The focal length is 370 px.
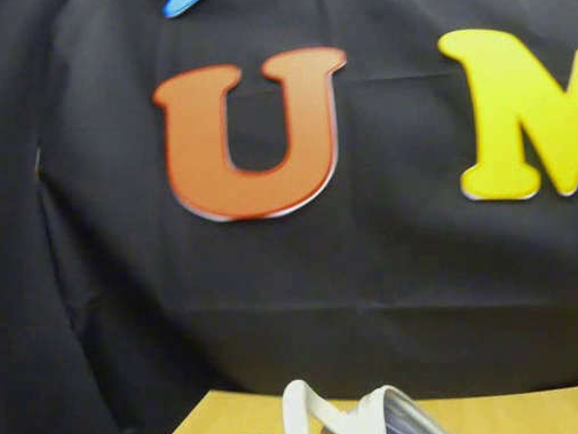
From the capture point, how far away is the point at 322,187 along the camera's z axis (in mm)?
517

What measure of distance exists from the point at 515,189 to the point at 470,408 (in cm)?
37.2

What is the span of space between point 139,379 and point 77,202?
39.8cm

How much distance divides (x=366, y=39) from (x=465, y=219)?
0.34 metres

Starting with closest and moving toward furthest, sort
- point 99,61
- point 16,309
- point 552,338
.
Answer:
point 552,338, point 16,309, point 99,61

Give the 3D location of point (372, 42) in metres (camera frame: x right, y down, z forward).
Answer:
(0.120, -0.310, 0.495)

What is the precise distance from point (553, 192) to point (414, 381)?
389 mm

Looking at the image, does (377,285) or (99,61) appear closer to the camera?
(377,285)

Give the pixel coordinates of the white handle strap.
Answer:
[298, 418]

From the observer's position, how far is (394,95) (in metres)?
0.49

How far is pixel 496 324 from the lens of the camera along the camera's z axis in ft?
1.49

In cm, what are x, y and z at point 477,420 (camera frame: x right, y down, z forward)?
(27.2, 31.6, 39.3)

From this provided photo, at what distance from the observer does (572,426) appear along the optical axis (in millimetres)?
319

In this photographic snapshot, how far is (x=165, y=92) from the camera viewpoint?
0.57m

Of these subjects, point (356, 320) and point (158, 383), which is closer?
point (356, 320)

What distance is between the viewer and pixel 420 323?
1.587 feet

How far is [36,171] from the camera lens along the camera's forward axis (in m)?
0.58

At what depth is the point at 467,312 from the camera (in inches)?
18.30

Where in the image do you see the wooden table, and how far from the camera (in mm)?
(562, 418), 344 mm
